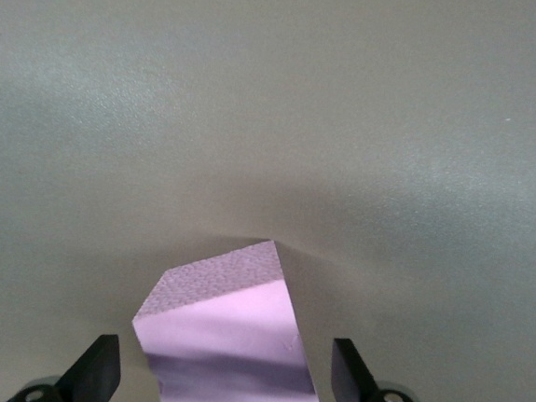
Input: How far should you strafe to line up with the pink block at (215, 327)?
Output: 2 millimeters to the left.
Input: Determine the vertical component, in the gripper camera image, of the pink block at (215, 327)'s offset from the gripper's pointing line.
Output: 25 millimeters up.
